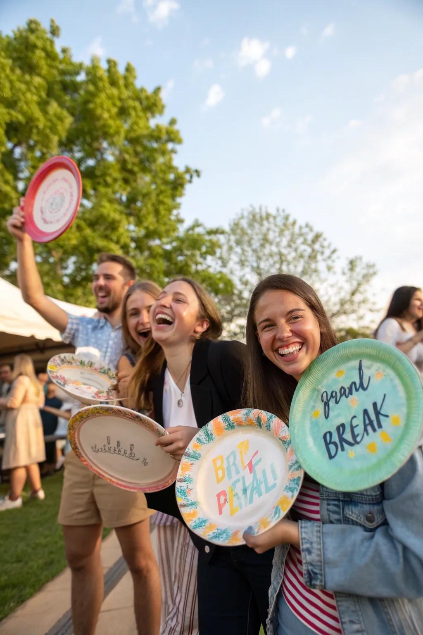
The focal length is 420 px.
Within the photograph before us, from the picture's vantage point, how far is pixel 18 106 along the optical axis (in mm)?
11016

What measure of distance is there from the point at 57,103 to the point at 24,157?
1934 mm

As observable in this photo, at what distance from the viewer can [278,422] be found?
1375mm

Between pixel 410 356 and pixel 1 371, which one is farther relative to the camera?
pixel 1 371

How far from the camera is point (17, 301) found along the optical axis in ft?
19.9

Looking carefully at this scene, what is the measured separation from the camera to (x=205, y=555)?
67.2 inches

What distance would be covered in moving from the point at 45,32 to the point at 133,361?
15.0 metres

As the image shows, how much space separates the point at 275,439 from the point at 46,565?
388 cm

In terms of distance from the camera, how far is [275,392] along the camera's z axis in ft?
5.41

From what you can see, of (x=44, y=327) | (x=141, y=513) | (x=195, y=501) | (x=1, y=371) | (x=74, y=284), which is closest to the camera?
(x=195, y=501)

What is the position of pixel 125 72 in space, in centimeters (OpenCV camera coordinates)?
(-306, -873, 1519)

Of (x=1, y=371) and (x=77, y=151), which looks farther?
(x=77, y=151)

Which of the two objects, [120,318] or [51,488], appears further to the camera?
[51,488]

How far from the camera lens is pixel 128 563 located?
247cm

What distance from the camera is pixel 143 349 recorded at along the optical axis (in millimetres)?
2383

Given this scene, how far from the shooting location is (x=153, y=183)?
15125mm

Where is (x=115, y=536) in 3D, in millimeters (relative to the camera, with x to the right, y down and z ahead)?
(-1116, 2557, 4957)

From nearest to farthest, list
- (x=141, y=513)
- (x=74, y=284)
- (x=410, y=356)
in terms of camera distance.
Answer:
(x=141, y=513)
(x=410, y=356)
(x=74, y=284)

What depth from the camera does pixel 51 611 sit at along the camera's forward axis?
3.21 m

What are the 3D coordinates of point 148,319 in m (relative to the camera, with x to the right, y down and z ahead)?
(-0.38, 0.01, 2.58)

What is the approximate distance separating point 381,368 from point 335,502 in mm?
396

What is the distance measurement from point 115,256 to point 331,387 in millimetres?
2139

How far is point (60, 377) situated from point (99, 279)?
84cm
